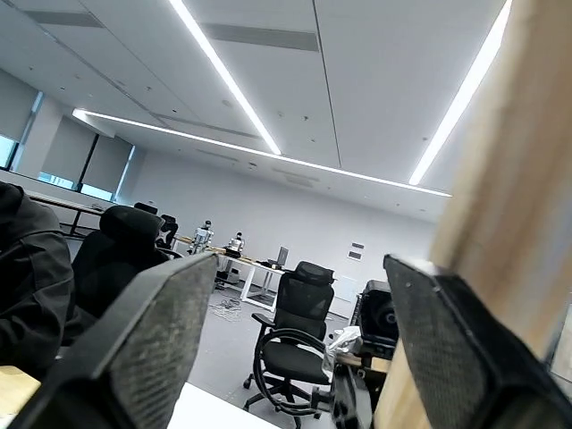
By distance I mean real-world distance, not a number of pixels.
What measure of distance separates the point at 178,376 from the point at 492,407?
0.224 feet

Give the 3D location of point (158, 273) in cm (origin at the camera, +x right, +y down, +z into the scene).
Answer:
(-3.3, 1.0, 6.6)

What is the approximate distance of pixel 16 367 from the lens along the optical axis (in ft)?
1.865

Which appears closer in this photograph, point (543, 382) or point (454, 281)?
point (543, 382)

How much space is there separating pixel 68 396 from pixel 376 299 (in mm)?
208

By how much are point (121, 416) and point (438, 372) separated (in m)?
0.070

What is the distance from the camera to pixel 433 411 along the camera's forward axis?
6.6 cm

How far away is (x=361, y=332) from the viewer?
0.221m

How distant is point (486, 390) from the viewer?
0.166ft

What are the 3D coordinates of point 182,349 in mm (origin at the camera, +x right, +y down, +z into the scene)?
(-29, 30, 70)

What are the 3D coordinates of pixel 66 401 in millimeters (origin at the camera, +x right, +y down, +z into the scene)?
(-37, 27, 43)

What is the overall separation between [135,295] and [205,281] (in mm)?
27

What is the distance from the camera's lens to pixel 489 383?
5.0 cm

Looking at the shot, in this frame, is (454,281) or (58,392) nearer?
(58,392)

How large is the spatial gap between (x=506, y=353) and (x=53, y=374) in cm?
8.2

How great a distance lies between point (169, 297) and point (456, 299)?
0.217 ft

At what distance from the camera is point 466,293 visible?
65mm

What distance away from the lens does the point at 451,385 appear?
6.0 centimetres

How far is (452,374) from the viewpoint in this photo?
6.0 centimetres

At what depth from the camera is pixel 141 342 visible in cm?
5.3
